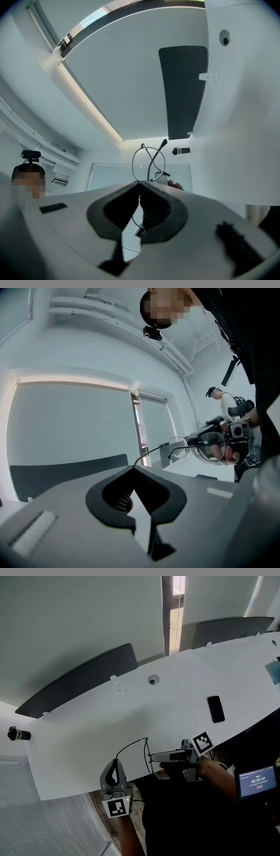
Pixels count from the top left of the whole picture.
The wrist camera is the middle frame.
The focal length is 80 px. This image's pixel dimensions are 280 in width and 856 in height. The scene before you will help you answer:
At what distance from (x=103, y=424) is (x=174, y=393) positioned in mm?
1301

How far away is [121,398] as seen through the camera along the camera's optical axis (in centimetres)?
84.2

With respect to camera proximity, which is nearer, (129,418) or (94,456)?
(94,456)

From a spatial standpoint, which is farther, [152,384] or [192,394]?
[192,394]

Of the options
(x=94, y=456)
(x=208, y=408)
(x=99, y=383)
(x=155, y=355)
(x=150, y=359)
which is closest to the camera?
(x=94, y=456)

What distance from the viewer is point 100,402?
69.1 centimetres

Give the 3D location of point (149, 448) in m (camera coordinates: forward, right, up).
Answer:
(0.960, 0.108, -0.244)

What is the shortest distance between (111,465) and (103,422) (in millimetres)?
377

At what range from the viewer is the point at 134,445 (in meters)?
0.805

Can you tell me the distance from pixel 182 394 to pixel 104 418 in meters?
1.676

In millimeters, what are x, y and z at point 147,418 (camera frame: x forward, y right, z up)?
(1047, 102, 123)

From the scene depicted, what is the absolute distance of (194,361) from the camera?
1769 mm

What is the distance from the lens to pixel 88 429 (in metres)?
0.582

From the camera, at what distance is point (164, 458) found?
2.566 feet

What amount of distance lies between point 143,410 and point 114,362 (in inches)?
25.33

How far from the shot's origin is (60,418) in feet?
1.528

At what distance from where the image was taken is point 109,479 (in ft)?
0.236
